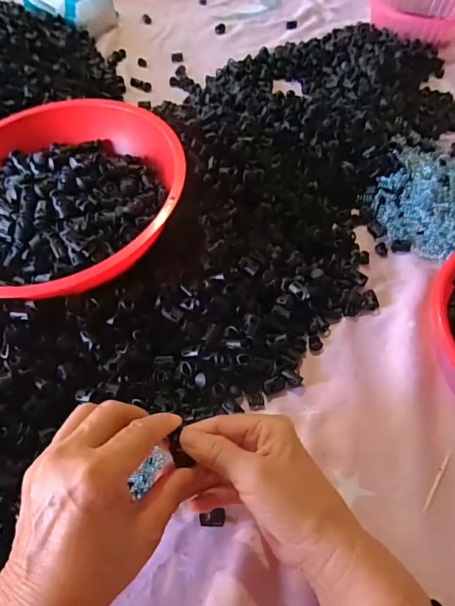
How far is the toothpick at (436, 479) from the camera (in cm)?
32.9
